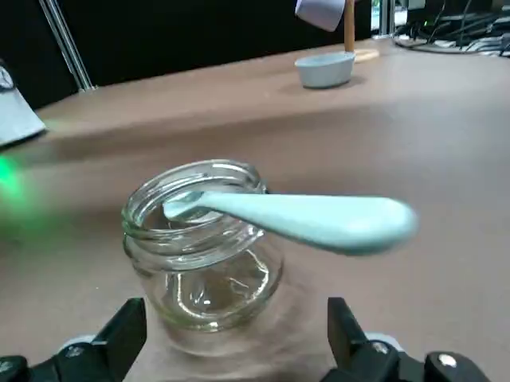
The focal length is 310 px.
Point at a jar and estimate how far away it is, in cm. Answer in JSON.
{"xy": [204, 282], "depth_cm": 17.9}
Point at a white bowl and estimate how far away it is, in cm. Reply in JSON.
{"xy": [330, 69], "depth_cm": 57.7}
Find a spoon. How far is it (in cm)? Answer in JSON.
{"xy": [346, 224], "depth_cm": 7.6}
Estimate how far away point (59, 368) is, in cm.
8.9
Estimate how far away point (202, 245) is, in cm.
15.3
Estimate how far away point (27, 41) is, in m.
0.94
